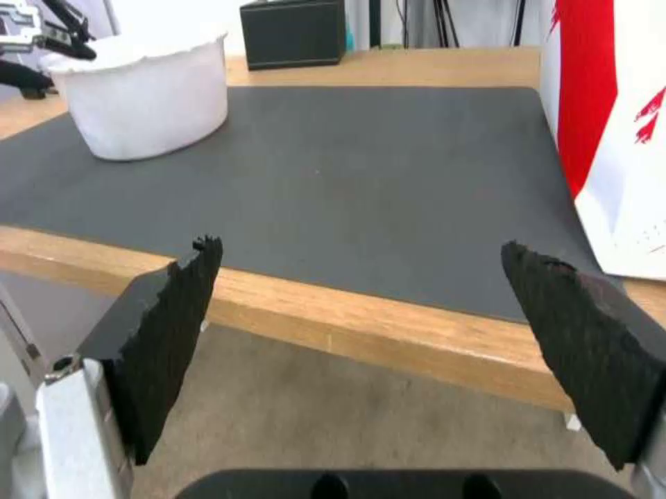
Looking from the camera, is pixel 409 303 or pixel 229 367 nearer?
pixel 409 303

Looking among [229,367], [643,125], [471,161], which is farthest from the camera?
[229,367]

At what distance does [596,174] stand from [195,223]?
34.7 centimetres

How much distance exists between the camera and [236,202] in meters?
0.38

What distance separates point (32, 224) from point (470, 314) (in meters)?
0.46

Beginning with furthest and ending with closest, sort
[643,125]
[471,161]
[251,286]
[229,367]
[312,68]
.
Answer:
[229,367] > [312,68] > [471,161] > [251,286] > [643,125]

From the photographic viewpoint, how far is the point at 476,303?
25.0cm

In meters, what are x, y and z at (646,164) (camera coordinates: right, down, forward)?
(0.193, -0.041, 0.209)

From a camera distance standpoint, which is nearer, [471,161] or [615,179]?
[615,179]

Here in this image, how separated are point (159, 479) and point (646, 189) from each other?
46.37 inches

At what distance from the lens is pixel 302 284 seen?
0.920 ft

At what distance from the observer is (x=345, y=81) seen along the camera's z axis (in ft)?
2.07

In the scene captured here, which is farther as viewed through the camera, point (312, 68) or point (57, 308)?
point (57, 308)

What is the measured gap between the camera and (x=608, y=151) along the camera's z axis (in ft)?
0.72

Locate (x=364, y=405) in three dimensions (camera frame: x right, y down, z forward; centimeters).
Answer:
(9.7, 37.0, 110.0)

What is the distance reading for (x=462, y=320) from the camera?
243 millimetres

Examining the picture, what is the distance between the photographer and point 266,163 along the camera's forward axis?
1.422ft

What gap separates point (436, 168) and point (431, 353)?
0.660 ft

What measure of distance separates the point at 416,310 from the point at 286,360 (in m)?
1.05

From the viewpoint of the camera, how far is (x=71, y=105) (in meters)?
0.42

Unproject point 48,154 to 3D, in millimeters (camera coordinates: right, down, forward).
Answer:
(-432, -112, 512)

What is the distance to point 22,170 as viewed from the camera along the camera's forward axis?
479 millimetres

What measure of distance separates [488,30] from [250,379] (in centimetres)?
261.0
